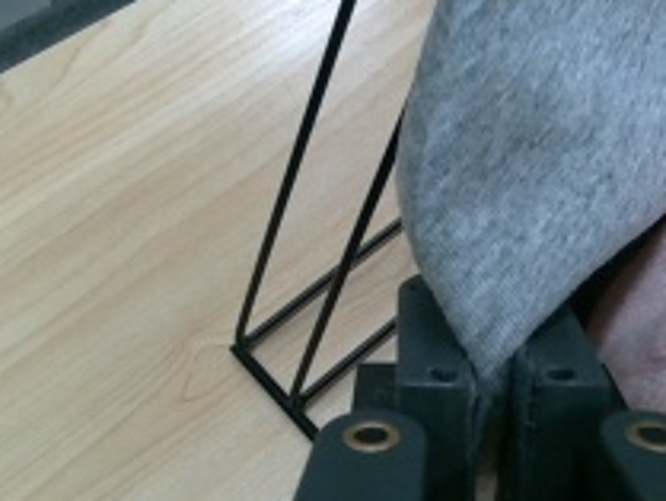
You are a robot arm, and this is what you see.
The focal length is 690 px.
**If I'm looking through this camera, how far away is point (275, 457)?**
22.9 centimeters.

**Could you work out the distance between point (157, 52) and point (396, 65)?**
11.2 centimeters.

**What's the range from the camera to point (208, 4)?**
35.2 centimeters.

